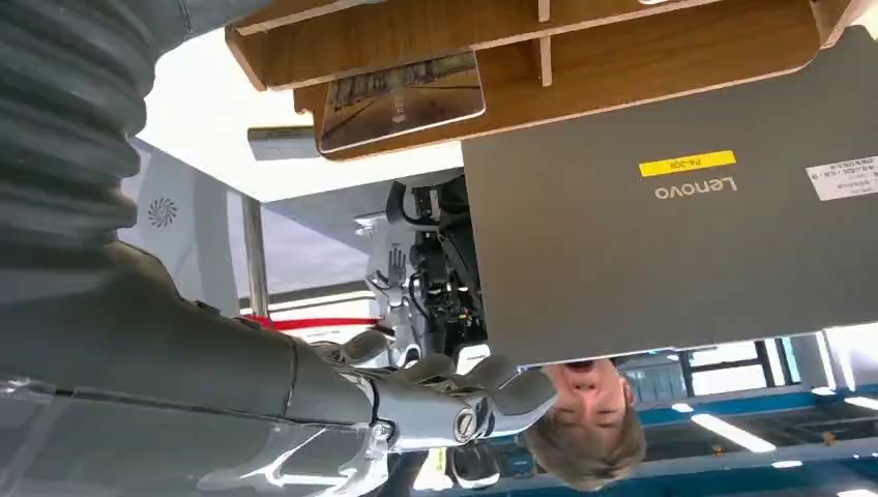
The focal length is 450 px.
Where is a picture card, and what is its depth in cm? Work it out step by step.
Position in the image: (403, 100)
Endpoints: (322, 119), (481, 81)
Size in pixels = sqrt((481 - 322)^2 + (119 - 81)^2) = 163 px
Real size ≈ 5.4 cm
Distance from the camera = focal length * real size / size in pixels = 450 * 5.4 / 163 = 14.9 cm
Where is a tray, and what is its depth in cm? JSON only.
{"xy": [621, 61], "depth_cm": 16.9}
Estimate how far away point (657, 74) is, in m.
0.165
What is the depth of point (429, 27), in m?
0.152
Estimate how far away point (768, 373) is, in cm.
505.4
